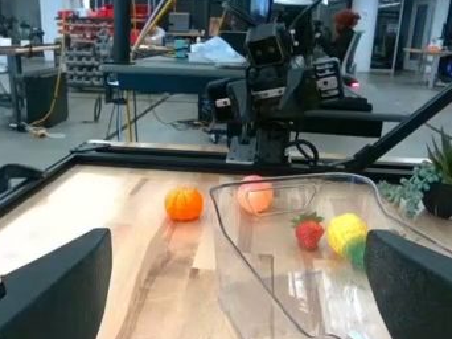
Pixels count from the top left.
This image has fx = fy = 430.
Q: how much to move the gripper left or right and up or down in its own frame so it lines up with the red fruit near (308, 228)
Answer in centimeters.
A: 11.1 to the right, 17.4 down
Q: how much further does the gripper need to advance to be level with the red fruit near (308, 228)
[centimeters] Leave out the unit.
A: 34.5
